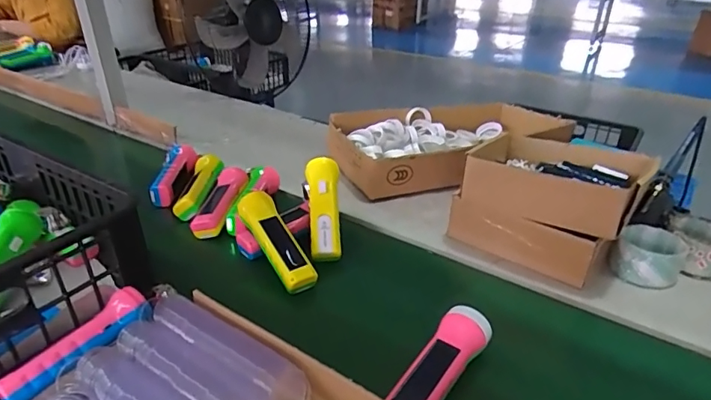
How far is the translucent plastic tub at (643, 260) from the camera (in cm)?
68.2
